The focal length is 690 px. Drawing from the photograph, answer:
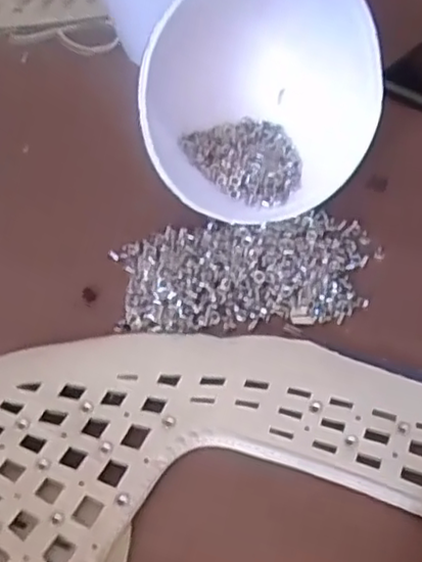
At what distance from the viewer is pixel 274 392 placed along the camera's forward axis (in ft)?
0.956

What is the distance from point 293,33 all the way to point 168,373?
204mm

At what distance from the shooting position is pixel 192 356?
1.004ft

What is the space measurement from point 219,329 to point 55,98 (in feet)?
0.810

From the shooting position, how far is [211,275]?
1.118 ft

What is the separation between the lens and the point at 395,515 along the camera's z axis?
0.255 meters

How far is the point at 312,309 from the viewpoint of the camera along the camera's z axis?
12.89 inches

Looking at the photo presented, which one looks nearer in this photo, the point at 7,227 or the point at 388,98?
the point at 7,227

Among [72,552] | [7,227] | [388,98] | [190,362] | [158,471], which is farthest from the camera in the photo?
[388,98]

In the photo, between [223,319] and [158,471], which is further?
[223,319]

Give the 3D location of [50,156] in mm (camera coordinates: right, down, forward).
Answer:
(-99, -78, 443)

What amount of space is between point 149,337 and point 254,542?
0.339 ft

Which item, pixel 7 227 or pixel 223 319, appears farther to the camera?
pixel 7 227

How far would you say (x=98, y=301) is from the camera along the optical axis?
1.128 feet

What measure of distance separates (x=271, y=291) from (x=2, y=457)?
5.55 inches

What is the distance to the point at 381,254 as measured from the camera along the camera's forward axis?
35.4cm

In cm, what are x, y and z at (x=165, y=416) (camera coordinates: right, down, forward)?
(-1.9, 5.6, 28.8)

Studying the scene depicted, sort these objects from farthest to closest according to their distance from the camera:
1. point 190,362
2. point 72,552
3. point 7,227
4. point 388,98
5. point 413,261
point 388,98 > point 7,227 > point 413,261 > point 190,362 > point 72,552

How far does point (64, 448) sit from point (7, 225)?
15.9 cm

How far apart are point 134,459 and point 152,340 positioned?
5.8 centimetres

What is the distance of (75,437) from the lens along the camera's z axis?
0.279m

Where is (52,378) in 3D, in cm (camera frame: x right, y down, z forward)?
(-6.6, 4.1, 29.8)

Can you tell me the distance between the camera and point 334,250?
1.158ft
